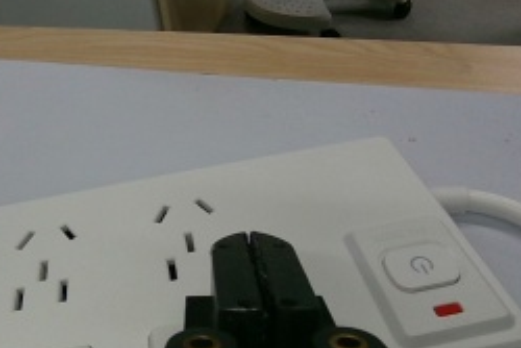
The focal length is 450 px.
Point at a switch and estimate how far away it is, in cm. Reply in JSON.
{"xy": [422, 269], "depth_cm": 11.6}
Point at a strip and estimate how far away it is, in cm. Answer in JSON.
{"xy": [82, 294], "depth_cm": 12.6}
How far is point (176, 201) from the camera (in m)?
0.147
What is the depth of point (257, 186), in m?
0.148
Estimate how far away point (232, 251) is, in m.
0.097
